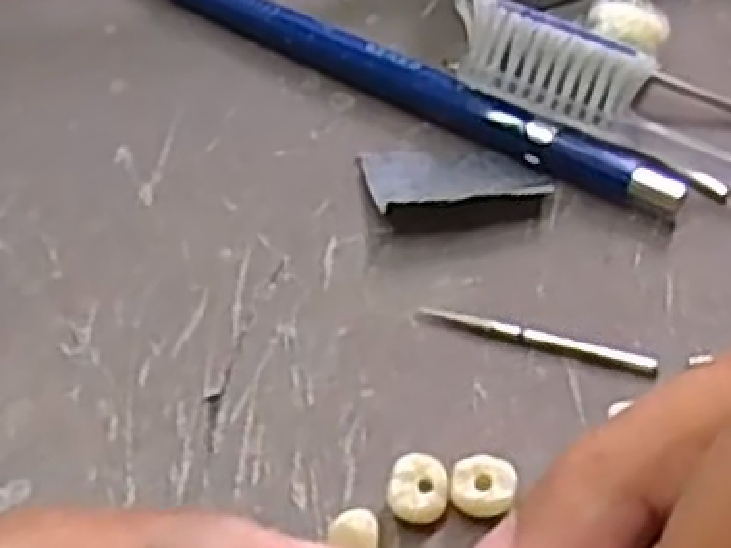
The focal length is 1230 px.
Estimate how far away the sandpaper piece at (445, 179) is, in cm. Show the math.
Edge pixels: (371, 200), (553, 181)
True span ≈ 3.6 cm
Span in the image = √((553 - 371)² + (200 - 181)²) = 183 px
Distance = focal length × true span / span in the image = 1230 × 3.6 / 183 = 24.2 cm
